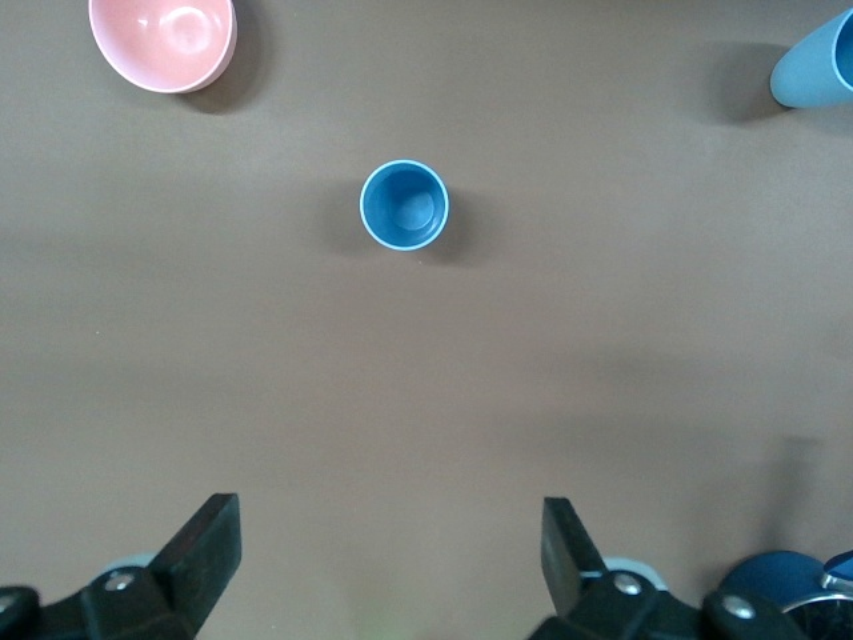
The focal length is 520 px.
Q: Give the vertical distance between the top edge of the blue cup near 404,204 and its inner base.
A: ~102 mm.
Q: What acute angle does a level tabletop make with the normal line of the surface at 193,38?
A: ~87°.
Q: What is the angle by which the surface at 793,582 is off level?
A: ~87°.
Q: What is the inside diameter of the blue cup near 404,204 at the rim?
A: ~70 mm.
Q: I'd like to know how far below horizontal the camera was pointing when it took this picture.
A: ~78°.
